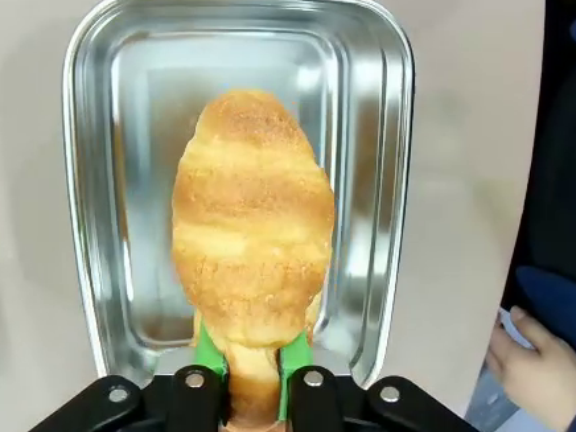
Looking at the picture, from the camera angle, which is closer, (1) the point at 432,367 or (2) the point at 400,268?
(2) the point at 400,268

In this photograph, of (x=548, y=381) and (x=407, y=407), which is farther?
(x=548, y=381)

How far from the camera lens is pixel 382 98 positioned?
187 millimetres

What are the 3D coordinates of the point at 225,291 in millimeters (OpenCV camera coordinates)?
(-14, 18, 110)

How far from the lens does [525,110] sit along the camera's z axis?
0.26 meters

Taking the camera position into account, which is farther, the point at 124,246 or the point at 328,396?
the point at 124,246

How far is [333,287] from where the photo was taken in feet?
0.80

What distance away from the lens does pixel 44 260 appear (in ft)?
0.69

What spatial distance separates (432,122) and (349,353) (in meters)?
0.13

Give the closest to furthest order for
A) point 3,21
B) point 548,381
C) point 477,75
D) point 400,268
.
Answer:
1. point 3,21
2. point 477,75
3. point 400,268
4. point 548,381

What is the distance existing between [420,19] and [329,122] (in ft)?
0.25

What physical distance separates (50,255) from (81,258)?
6.6cm

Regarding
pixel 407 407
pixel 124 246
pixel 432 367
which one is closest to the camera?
pixel 407 407

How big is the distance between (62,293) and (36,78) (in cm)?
10.6

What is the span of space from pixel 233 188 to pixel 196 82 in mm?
111

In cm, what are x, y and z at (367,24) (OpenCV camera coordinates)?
(3.2, -7.4, 17.3)

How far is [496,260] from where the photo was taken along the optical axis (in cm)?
28.9

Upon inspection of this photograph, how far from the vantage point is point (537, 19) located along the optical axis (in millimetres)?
243

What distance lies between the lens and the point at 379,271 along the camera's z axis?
206 millimetres

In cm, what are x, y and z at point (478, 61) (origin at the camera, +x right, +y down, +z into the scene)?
(10.7, -8.4, 24.2)

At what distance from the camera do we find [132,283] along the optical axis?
0.737 feet

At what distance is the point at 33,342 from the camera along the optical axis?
0.22 m

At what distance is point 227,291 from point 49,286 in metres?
0.15
